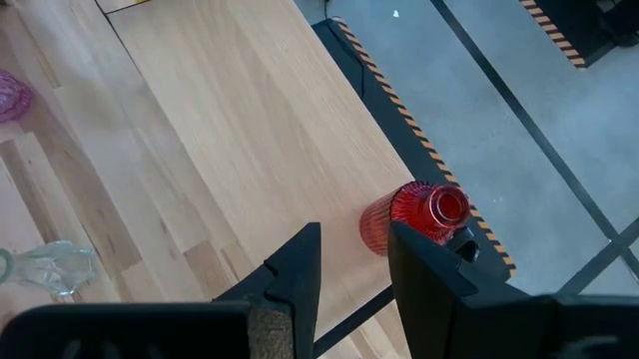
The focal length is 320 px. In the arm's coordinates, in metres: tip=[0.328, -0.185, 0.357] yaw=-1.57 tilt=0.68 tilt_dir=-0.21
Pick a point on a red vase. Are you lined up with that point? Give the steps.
Red vase: pixel (414, 214)
Going straight down, the gripper lands at: (289, 270)
Gap right in the picture ≈ 0.077 m
Gap up in the picture ≈ 0.033 m
Picture right, in the arm's axes = (cos(yaw), sin(yaw)) = (cos(-1.57), sin(-1.57)) = (0.001, -1.000)
Picture up, in the arm's axes = (-sin(yaw), cos(yaw)) = (1.000, 0.001)
Move = gap right · picture right + gap up · picture up = 0.077 · (0.001, -1.000) + 0.033 · (1.000, 0.001) = (0.033, -0.077) m
New position = tip + move = (0.328, -0.185) + (0.033, -0.077) = (0.361, -0.262) m
Length of the move = √(0.033² + (-0.077)²) = 0.084 m
Lined up (within 0.02 m)? 0.084 ≥ 0.02, so no
